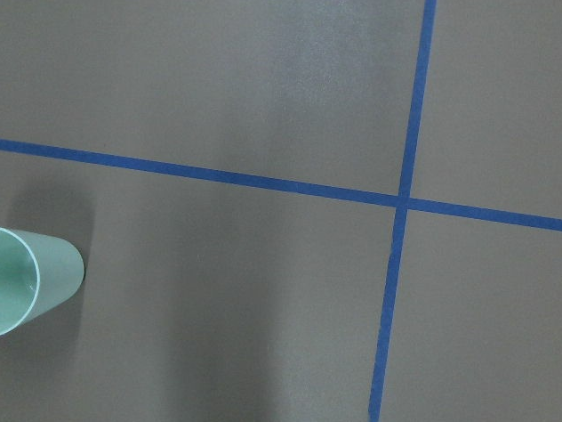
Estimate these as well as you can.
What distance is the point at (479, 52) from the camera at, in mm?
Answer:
360 millimeters from the camera.
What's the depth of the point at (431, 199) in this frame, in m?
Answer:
0.357 meters, roughly.
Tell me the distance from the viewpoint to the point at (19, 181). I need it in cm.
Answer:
36.8 centimeters from the camera.
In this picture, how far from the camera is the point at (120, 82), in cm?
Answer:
It's 36.9 centimeters away.
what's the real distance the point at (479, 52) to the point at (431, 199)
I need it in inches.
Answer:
Around 5.4 inches, point to point.
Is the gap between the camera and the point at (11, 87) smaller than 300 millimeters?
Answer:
no
